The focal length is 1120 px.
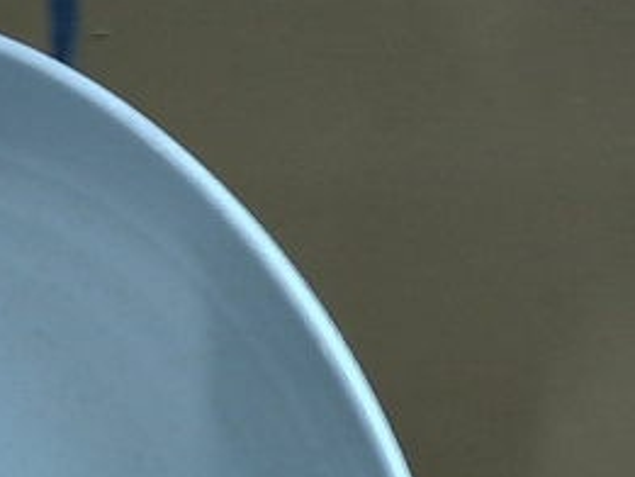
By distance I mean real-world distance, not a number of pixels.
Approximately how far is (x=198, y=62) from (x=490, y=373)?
111 mm

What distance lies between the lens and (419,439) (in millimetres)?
277

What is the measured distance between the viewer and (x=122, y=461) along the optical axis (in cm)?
18.6

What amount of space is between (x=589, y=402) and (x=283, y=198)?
0.091 m

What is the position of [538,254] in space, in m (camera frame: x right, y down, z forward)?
(0.052, 0.004, 0.262)

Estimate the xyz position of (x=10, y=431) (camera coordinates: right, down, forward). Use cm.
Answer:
(-5.1, 3.2, 19.2)

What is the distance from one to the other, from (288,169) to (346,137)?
0.018 metres

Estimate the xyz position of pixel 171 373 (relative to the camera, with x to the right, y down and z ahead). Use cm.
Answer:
(-2.3, 2.1, 18.1)

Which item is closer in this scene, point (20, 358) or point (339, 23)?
point (20, 358)

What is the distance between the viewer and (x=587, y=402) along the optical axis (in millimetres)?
259

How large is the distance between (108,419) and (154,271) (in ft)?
0.087

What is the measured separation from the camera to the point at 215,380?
178 millimetres

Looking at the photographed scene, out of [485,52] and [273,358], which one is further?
[485,52]

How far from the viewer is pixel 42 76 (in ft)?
0.574

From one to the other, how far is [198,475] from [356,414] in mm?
34

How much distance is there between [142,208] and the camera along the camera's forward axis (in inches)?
6.97

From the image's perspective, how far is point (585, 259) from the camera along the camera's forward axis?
25.8cm

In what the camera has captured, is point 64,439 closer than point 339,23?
Yes

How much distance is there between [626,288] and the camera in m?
0.254

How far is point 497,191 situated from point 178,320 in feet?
0.364

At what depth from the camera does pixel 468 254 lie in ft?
0.885
